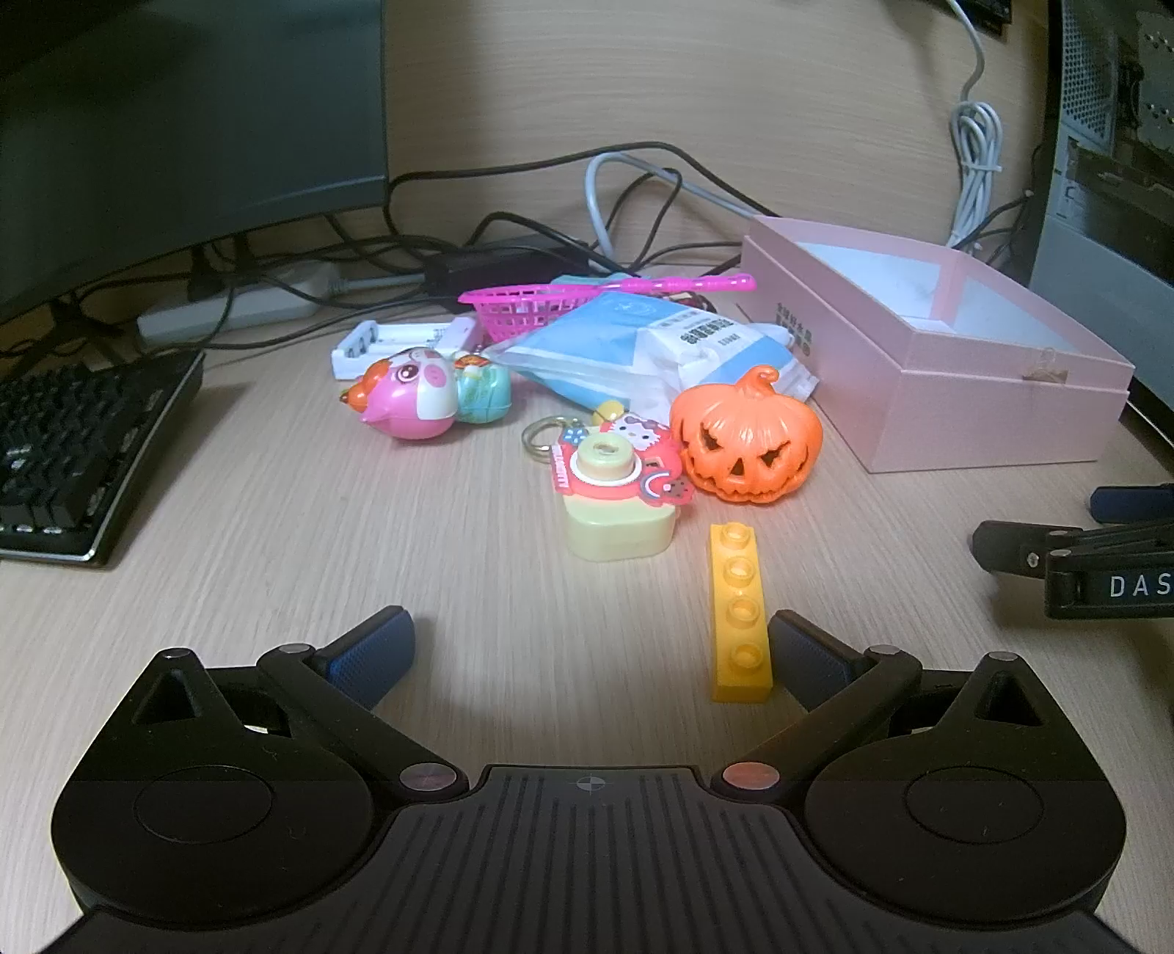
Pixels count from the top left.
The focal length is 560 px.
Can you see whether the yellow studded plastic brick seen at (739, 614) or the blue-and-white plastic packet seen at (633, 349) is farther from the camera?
The blue-and-white plastic packet

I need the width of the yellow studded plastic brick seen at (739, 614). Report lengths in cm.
1.4 centimetres

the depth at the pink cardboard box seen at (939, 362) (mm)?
186 millimetres

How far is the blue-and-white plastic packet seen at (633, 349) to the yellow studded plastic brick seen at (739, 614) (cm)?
11.5 centimetres

